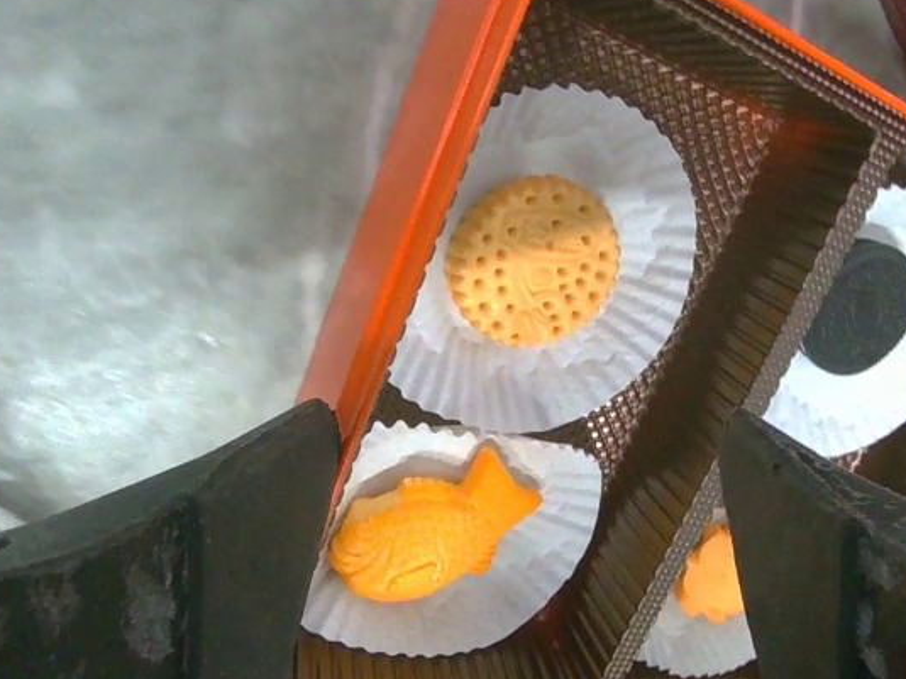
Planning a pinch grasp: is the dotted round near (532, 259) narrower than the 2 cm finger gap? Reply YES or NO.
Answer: NO
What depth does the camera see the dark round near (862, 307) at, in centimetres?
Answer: Approximately 23.3 cm
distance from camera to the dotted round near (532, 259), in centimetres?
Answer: Approximately 19.4 cm
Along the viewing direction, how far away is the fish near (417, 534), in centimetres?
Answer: Approximately 20.9 cm
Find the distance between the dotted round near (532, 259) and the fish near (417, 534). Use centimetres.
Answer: Approximately 8.5 cm
